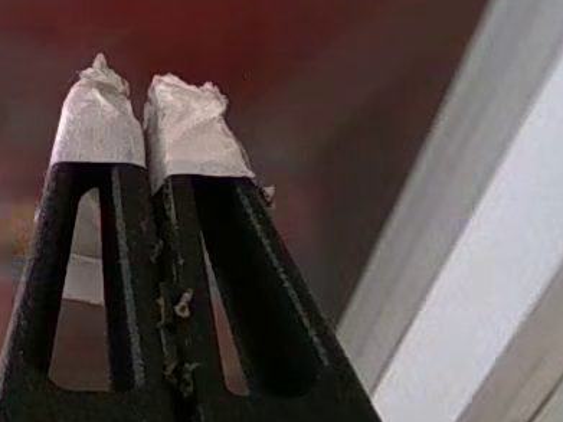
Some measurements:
What's the spatial distance between the surface at (209,48) and the surface at (3,193), in metres? -> 0.244 meters
How far away from the viewer does the surface at (308,121) sit, in metres? -> 0.854 meters
What's the distance to the surface at (3,193) from the camera position, in metres? -> 0.850 meters
Looking at this photo, what's the depth of the surface at (136,46), in metres? -> 0.769 meters
Which is at less depth: the surface at (209,48) or the surface at (490,226)? -> The surface at (209,48)
i need the depth for the surface at (336,104)
[metres] -> 0.847 meters
